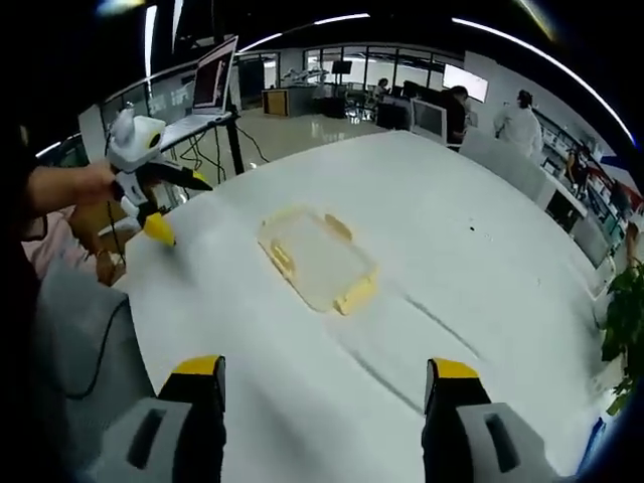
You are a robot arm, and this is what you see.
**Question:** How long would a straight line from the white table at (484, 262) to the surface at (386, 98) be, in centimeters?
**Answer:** About 456.5 centimeters

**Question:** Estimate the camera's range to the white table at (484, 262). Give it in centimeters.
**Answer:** About 30.3 centimeters

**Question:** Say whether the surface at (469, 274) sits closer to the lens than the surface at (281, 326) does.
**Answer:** No

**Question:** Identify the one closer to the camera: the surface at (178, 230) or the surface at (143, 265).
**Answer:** The surface at (143, 265)

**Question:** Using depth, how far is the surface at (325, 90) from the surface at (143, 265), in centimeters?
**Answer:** About 561.0 centimeters

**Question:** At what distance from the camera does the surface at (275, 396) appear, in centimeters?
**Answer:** About 17.9 centimeters

